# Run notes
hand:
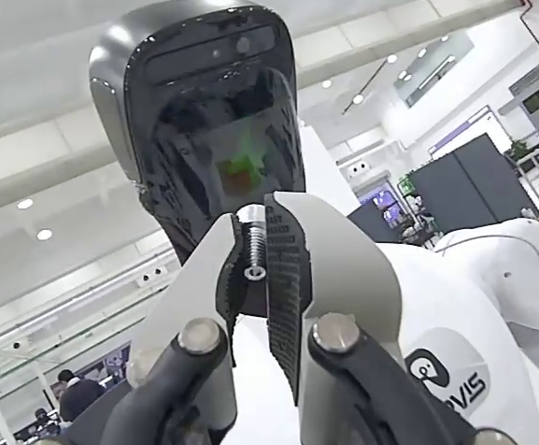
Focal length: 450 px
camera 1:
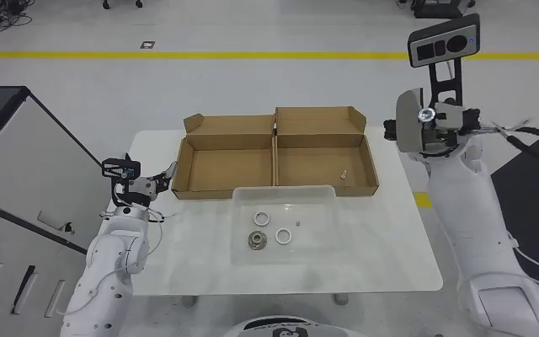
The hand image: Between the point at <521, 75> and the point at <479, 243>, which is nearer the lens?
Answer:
The point at <479, 243>
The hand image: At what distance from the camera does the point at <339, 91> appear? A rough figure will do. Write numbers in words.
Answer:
Six hundred fifteen centimetres
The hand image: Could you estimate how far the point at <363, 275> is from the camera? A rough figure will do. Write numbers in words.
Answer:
Ten centimetres
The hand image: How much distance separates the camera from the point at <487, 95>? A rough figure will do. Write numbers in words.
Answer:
Five hundred seventy-five centimetres
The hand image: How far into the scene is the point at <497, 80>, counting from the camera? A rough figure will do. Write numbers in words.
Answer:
Five hundred seventy-two centimetres
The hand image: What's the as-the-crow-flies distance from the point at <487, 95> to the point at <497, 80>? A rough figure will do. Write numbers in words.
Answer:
Twenty-four centimetres
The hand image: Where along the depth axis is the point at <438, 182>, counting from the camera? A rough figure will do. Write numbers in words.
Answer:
Three hundred seventy-nine centimetres
